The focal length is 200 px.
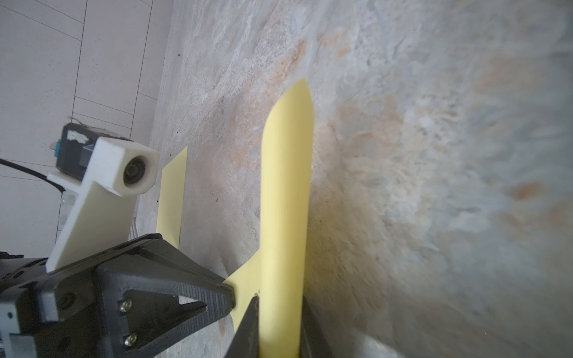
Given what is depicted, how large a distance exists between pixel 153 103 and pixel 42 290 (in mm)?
640

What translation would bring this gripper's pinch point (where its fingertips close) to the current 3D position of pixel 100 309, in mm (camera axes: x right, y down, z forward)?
(-106, 16, 24)

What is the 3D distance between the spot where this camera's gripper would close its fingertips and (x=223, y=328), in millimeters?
77

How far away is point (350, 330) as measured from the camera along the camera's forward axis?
0.254ft

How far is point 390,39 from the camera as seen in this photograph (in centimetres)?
8.0

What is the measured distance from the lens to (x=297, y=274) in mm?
76

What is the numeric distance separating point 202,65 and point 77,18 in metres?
0.53

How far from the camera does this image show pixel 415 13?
74 mm

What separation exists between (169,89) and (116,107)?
293 mm

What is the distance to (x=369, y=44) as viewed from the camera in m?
0.09

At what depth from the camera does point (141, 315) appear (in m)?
0.13

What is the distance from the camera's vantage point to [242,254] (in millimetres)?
140

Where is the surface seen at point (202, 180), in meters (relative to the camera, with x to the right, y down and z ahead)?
(-0.081, -0.010, 0.215)

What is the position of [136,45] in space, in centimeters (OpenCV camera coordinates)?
(-40.4, -38.7, 57.5)

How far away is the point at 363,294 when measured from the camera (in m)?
0.07

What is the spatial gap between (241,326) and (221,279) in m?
0.08

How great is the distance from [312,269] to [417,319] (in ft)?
0.14

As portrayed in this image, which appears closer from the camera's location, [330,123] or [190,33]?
[330,123]

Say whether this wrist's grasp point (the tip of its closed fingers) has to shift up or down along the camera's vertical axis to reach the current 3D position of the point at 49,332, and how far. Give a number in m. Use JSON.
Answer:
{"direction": "down", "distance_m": 0.019}

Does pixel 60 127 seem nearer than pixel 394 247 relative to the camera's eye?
No

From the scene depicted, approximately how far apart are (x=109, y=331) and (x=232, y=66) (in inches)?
8.27

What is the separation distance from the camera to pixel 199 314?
0.13 meters

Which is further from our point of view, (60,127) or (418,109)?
(60,127)

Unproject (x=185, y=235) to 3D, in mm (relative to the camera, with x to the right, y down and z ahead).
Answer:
(-106, 49, 232)

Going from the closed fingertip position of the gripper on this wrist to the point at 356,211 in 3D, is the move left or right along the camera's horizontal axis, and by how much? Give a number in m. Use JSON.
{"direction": "right", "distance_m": 0.031}

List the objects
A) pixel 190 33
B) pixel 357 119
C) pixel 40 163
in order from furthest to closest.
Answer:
pixel 40 163 → pixel 190 33 → pixel 357 119

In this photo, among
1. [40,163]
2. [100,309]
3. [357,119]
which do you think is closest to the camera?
[357,119]
